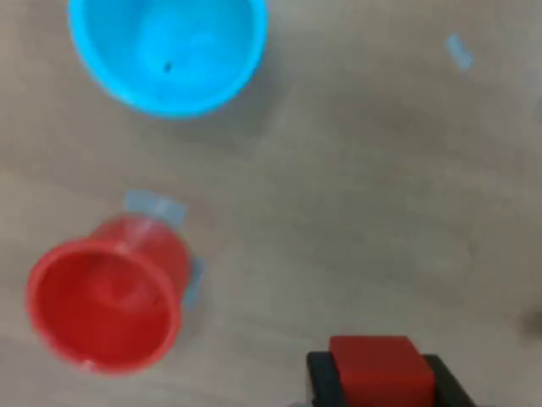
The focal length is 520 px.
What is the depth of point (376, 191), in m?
0.358
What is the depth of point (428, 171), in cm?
35.1
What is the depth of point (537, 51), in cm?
32.2
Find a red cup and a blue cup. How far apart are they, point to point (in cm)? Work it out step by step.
Red cup: at (102, 295), depth ≈ 39.2 cm
Blue cup: at (168, 49), depth ≈ 33.2 cm
Gap across the image ≈ 17.8 cm
Depth gap = 39.2 − 33.2 = 6.0 cm
Straight-line distance = √(gap across the image² + depth gap²) = √(17.8² + 6.0²) = 18.8 cm
